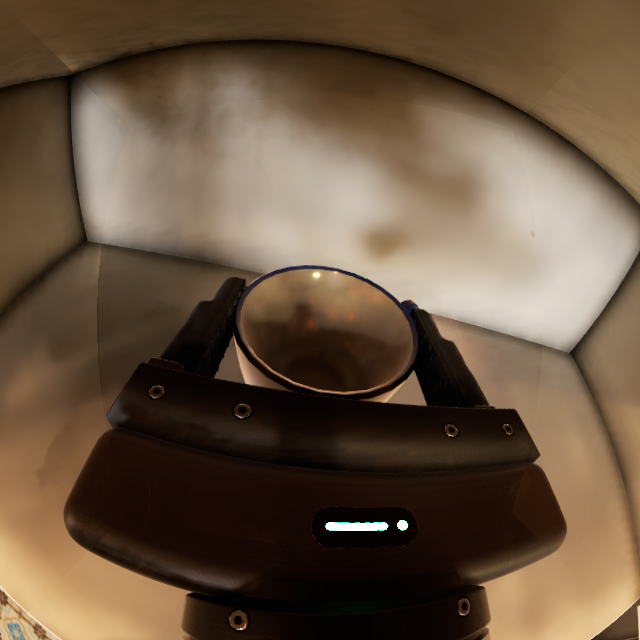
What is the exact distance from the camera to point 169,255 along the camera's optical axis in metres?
0.319

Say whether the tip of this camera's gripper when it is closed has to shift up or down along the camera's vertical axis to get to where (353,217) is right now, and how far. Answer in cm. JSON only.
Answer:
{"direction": "up", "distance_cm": 9.5}

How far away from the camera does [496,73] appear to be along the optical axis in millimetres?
109

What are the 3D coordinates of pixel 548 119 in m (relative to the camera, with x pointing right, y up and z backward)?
(0.194, 0.171, -0.141)

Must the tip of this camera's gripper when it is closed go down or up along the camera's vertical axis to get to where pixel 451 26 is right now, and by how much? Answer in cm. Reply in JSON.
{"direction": "up", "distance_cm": 13.5}

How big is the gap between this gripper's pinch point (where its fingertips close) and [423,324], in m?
0.051

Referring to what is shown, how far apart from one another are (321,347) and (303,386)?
0.089 m

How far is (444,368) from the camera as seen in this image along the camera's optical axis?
10.7cm

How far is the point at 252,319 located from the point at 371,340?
0.240 ft

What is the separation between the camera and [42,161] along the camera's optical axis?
0.186 m

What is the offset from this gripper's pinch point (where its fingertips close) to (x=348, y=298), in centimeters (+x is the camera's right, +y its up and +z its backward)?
(1.3, 0.7, -2.1)

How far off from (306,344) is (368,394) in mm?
90

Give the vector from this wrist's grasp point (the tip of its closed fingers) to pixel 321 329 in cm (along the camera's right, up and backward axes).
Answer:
(-0.4, -1.2, -3.4)

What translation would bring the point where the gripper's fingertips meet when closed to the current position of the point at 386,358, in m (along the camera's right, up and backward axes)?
(0.034, -0.028, -0.007)

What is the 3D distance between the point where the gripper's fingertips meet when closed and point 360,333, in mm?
36

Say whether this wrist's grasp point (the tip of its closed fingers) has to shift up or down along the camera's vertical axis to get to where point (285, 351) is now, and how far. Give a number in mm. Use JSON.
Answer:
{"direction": "down", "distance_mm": 27}

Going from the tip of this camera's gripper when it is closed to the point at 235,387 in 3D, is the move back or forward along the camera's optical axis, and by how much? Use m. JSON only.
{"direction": "back", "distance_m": 0.089}

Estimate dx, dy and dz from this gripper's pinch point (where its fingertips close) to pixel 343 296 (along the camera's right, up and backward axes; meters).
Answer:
(0.010, 0.008, -0.022)

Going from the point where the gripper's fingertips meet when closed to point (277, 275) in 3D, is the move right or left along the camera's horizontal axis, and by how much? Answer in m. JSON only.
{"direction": "left", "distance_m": 0.028}

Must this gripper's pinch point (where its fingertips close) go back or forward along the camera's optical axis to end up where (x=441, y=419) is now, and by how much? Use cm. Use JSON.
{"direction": "back", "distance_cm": 8.7}
